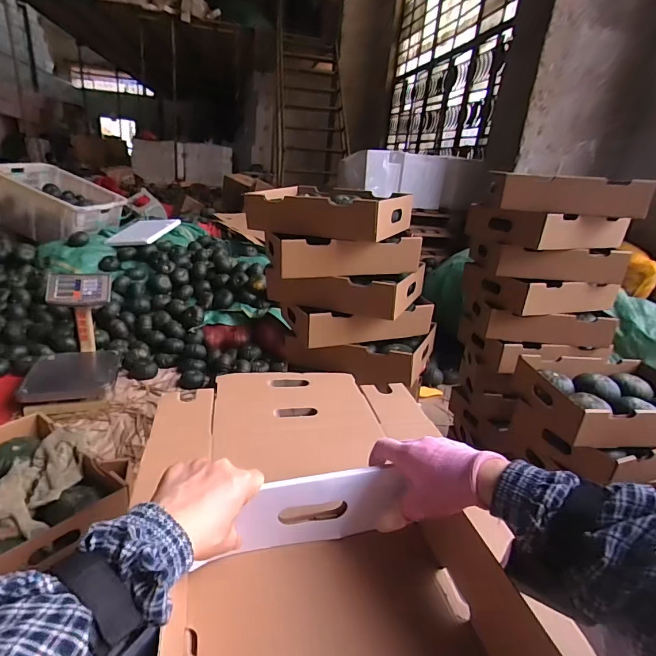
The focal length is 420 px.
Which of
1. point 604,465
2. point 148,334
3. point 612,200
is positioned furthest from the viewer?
point 148,334

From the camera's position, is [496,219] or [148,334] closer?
[496,219]

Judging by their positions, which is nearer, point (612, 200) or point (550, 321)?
point (612, 200)

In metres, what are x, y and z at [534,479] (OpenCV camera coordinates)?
(0.168, 0.123, 0.337)

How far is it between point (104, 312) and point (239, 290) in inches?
23.38

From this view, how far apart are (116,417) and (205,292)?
750mm

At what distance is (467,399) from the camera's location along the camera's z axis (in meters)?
1.32

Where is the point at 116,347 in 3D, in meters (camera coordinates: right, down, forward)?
(-0.934, 0.088, 1.837)

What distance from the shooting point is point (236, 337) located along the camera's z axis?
6.308ft

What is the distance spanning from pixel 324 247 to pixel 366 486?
589 mm

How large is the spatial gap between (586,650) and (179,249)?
223.5 centimetres

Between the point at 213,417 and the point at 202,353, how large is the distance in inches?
48.43

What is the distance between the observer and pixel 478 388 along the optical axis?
3.999 feet

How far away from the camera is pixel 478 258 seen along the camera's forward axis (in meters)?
1.22

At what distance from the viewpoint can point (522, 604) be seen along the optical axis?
1.046 ft

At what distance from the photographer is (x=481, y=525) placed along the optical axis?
36.7 centimetres

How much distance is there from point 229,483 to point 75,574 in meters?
0.13

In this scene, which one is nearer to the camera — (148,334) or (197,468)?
(197,468)

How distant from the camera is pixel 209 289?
6.617 ft

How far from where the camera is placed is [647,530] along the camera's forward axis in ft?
0.92

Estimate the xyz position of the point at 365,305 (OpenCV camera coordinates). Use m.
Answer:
(0.086, -0.051, 0.953)

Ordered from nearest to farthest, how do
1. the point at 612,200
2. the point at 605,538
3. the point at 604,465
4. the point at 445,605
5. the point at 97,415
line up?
the point at 605,538 → the point at 445,605 → the point at 604,465 → the point at 612,200 → the point at 97,415

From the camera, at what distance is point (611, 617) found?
0.27 metres
